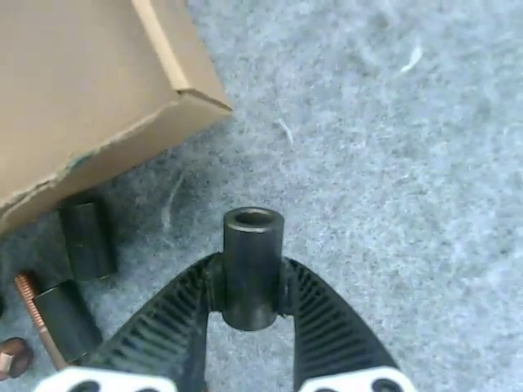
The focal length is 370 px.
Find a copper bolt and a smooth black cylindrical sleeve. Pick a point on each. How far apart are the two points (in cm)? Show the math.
Copper bolt: at (24, 281), depth: about 17.8 cm
Smooth black cylindrical sleeve: at (253, 230), depth: about 10.8 cm
Offset in the image plane: about 11.8 cm
Depth offset = 17.8 - 10.8 = 7.0 cm
Total distance = sqrt(offset in the image plane^2 + depth offset^2) = sqrt(11.8^2 + 7.0^2) = 13.7 cm
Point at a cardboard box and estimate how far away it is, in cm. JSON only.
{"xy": [115, 82], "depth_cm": 16.1}
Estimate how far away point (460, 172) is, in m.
0.144
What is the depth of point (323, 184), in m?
0.153
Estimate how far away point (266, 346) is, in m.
0.165
